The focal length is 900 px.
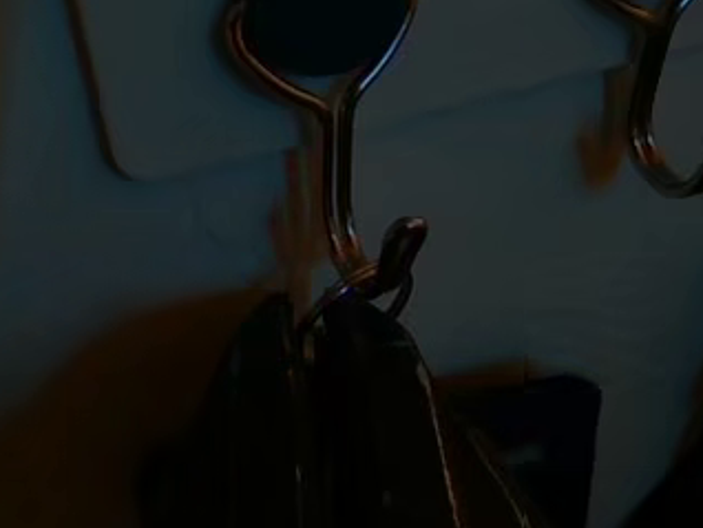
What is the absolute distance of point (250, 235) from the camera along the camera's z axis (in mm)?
115

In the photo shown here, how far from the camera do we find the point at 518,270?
0.137m

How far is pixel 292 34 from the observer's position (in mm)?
96

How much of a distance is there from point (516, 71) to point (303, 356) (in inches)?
1.83

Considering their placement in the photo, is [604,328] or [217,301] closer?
[217,301]

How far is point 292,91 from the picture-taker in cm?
10.0

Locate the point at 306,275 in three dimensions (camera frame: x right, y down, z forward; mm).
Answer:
(-6, 1, 121)

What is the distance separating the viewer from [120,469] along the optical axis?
12.4 centimetres

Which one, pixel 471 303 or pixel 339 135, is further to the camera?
pixel 471 303

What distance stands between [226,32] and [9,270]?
38 mm

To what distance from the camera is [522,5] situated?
11.1 centimetres

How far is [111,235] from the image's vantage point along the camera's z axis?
0.350 feet

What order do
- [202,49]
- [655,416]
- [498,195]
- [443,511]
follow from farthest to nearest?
1. [655,416]
2. [498,195]
3. [202,49]
4. [443,511]

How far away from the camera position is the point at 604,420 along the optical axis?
167 mm

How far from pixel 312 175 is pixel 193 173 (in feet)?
0.051

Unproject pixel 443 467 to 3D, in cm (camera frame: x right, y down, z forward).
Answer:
(0.8, 1.7, 8.0)

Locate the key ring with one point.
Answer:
(385,257)

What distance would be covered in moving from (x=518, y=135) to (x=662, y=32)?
0.070 ft
